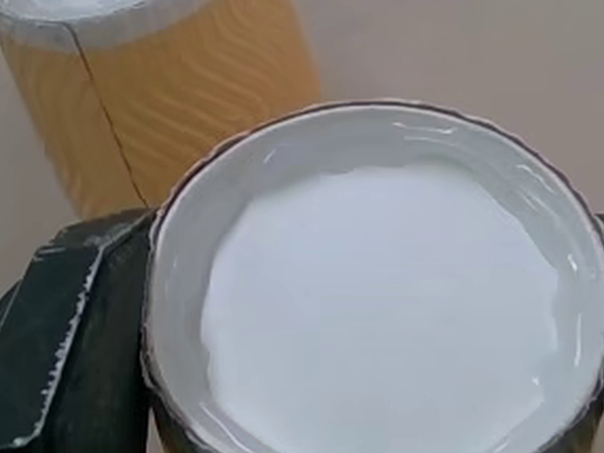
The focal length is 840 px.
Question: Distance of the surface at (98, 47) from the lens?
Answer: Somewhere near 14.2 centimetres.

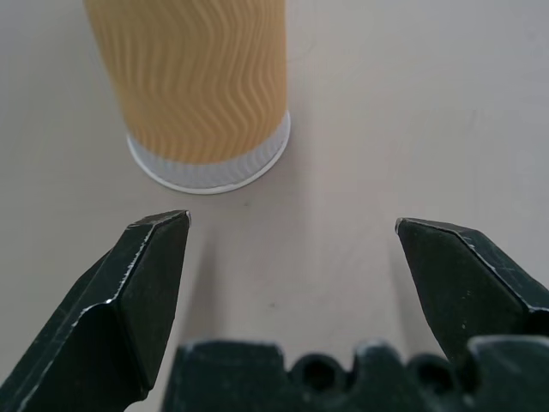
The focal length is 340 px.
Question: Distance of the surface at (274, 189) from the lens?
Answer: Somewhere near 14.1 centimetres.

